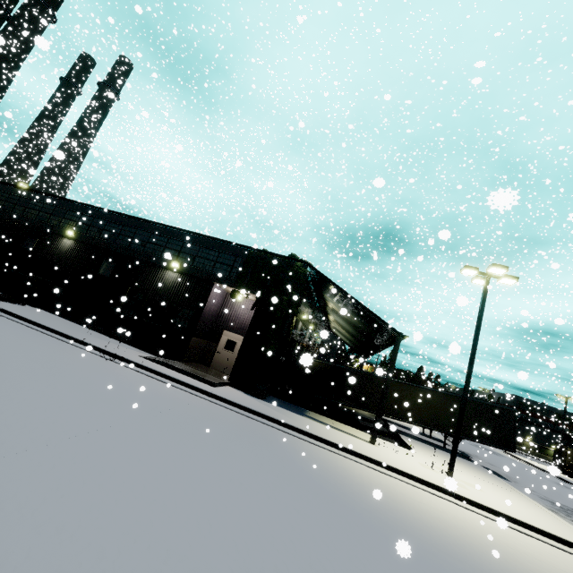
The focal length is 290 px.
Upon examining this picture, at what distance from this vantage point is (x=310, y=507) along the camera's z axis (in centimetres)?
615

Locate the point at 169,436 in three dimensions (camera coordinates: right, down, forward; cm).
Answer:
(-293, 376, 718)

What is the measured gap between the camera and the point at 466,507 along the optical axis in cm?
984

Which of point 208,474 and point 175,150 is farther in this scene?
point 175,150

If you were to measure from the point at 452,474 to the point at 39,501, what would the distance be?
14.7 metres

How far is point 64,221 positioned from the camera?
69.6 feet

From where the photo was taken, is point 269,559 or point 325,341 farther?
point 325,341

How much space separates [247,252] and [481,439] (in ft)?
66.2

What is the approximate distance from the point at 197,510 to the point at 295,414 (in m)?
10.1

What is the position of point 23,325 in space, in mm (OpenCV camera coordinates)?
(-12626, 1871, 13766)

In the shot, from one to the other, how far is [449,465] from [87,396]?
14440 mm

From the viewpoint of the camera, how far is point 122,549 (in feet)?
11.4

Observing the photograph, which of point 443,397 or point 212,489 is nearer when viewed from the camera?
point 212,489

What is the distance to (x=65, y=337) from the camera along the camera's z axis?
13.8 meters

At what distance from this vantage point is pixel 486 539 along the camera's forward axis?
308 inches

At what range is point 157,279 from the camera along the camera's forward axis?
717 inches

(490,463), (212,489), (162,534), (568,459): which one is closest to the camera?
(162,534)

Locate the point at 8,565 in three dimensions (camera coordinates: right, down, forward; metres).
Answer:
(-2.77, 2.78, 2.85)

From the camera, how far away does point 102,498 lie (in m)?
4.23

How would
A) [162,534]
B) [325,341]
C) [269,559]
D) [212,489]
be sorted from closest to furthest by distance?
[162,534] < [269,559] < [212,489] < [325,341]

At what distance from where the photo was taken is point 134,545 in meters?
3.61

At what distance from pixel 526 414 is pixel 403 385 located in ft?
205

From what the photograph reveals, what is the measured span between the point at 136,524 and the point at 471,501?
1148 cm
